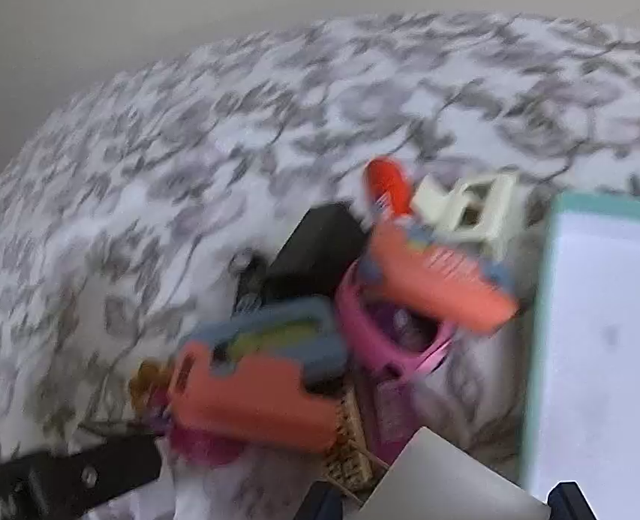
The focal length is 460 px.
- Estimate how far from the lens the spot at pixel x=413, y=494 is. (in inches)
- 4 inches
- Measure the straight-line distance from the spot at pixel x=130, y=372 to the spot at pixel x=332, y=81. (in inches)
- 11 inches
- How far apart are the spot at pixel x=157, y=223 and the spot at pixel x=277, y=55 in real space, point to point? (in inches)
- 10 inches
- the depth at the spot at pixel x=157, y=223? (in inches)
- 14 inches
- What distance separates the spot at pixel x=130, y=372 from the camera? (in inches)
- 11 inches
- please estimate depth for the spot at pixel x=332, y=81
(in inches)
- 16 inches
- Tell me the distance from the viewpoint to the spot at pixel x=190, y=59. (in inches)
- 23 inches
